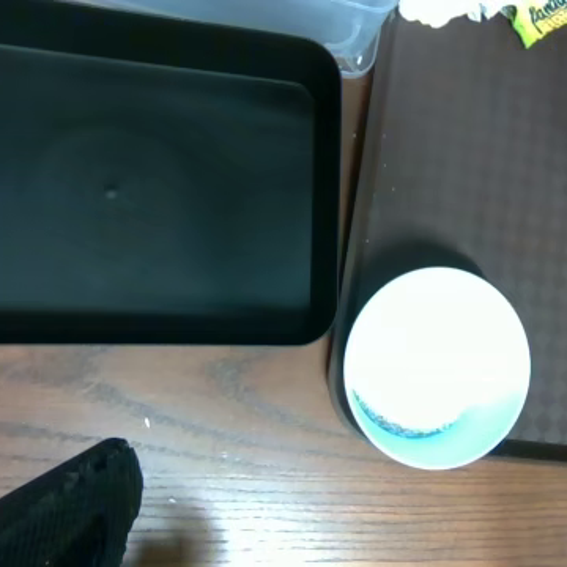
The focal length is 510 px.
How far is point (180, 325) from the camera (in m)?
0.31
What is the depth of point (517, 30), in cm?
39.0
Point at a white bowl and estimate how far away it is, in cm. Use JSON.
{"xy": [438, 353], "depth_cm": 34.3}
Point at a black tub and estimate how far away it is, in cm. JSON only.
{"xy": [95, 147], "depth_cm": 30.8}
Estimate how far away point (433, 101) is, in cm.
36.8
